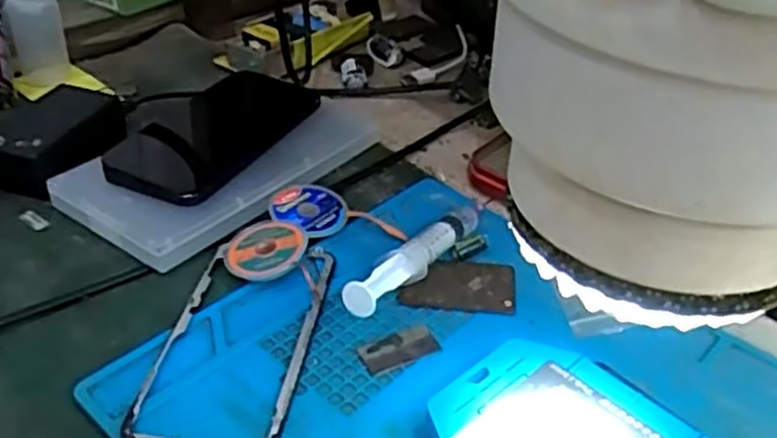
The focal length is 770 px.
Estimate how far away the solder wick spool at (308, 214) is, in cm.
45.6
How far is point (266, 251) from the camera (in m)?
0.419
